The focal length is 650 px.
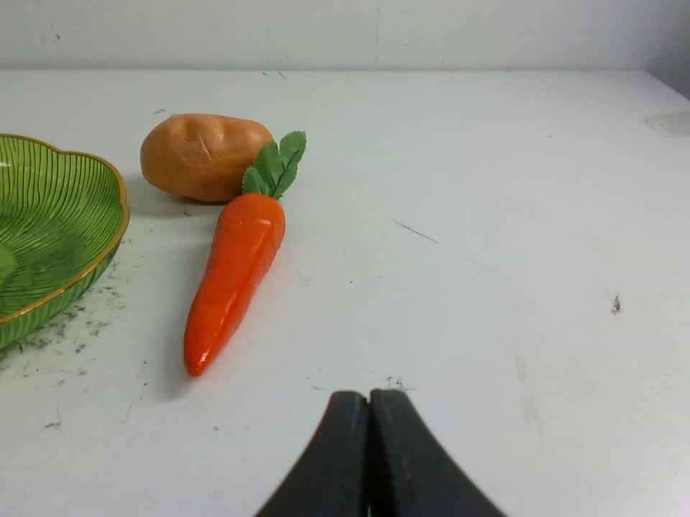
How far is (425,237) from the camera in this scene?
445 mm

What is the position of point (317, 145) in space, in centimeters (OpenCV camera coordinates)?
(-2.4, -9.8, 56.9)

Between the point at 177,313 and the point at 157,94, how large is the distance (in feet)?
1.187

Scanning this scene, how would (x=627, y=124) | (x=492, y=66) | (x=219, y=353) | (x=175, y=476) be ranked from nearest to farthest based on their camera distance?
(x=175, y=476)
(x=219, y=353)
(x=627, y=124)
(x=492, y=66)

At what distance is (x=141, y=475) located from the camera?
0.275m

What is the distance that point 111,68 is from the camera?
0.716 meters

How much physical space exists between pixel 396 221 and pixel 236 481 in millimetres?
239

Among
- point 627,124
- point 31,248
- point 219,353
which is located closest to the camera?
point 219,353

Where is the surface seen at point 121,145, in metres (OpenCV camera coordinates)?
(-0.188, -0.095, 0.552)

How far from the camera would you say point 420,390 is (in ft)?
1.060

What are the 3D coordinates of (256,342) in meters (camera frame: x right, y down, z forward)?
(-0.047, 0.045, 0.350)

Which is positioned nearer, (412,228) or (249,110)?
(412,228)

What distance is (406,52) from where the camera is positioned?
2.419 ft

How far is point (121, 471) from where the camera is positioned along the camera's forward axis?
10.90 inches

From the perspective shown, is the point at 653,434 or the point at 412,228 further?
the point at 412,228

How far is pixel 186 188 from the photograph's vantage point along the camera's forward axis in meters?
0.453

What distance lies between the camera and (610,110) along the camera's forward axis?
2.159 feet

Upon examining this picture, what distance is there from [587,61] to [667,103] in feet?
0.391

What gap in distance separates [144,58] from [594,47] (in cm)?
50.4

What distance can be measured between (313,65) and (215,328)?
0.480 m

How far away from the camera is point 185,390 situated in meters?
0.318

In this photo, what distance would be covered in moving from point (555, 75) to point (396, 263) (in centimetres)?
44.7

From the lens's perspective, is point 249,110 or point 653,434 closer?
point 653,434
